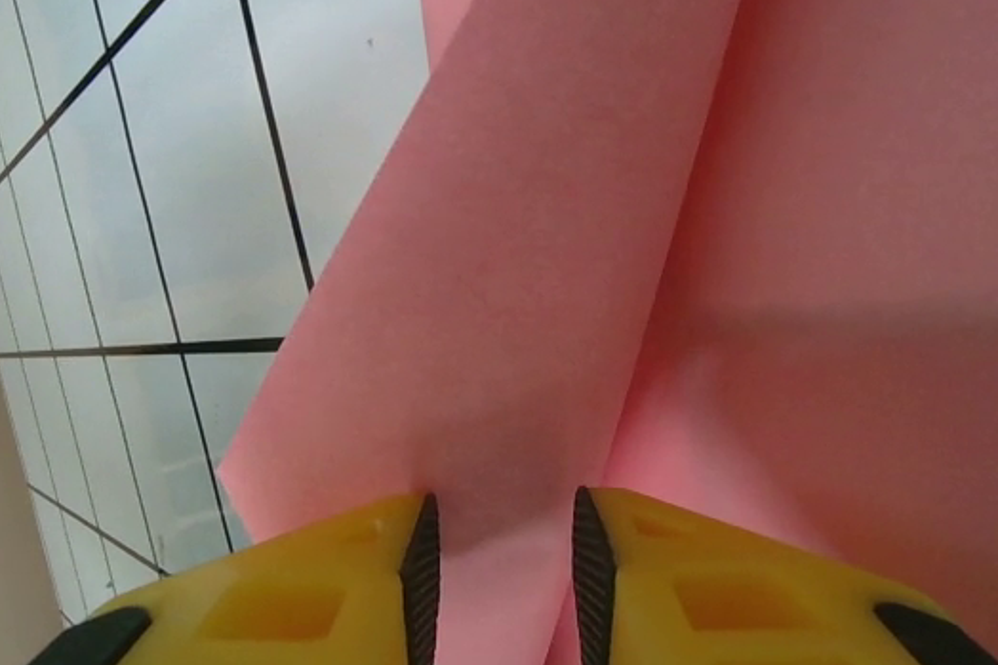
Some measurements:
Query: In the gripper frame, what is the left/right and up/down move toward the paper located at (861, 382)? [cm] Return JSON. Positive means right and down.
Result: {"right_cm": 4.1, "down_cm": -2.1}
